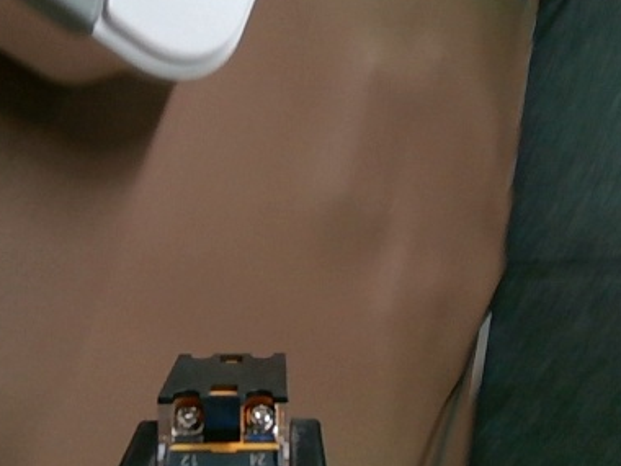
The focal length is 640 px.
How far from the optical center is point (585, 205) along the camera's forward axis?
91.5 cm

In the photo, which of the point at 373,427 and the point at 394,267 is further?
the point at 394,267

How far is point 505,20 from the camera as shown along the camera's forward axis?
3.254ft

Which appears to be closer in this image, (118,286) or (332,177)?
(118,286)

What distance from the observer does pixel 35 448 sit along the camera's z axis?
0.429m

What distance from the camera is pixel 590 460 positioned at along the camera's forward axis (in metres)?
0.769

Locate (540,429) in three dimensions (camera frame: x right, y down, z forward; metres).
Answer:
(0.288, 0.247, 0.821)

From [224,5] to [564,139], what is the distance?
2.443 feet

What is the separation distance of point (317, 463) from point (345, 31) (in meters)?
0.631

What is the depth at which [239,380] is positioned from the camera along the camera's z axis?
5.71 inches

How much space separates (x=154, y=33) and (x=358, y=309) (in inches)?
16.52

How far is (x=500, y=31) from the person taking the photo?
0.975m

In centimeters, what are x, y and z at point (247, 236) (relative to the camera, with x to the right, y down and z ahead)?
(-5.9, 0.3, 58.1)

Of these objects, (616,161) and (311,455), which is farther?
(616,161)

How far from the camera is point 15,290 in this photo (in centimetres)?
42.5

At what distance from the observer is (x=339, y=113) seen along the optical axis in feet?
2.258

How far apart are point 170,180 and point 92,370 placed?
165 millimetres

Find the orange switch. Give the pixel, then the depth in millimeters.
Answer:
(223, 450), 136 millimeters
